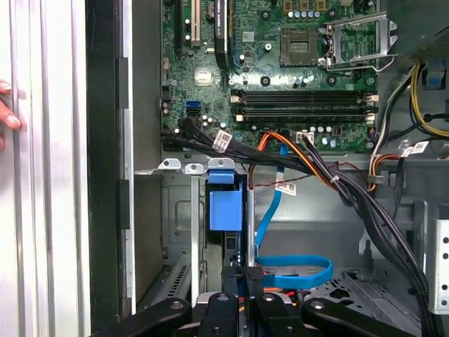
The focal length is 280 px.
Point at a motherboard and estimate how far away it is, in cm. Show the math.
Position in the image: (247, 69)
Edges: (162, 76), (375, 76)
Span in the image = 375 − 162 = 213 px
Real span ≈ 24.5 cm
Distance = focal length × real span ÷ span in the image = 280 × 24.5 ÷ 213 = 32.2 cm
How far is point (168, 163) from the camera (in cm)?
18.6
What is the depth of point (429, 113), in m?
0.32
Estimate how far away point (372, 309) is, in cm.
25.8
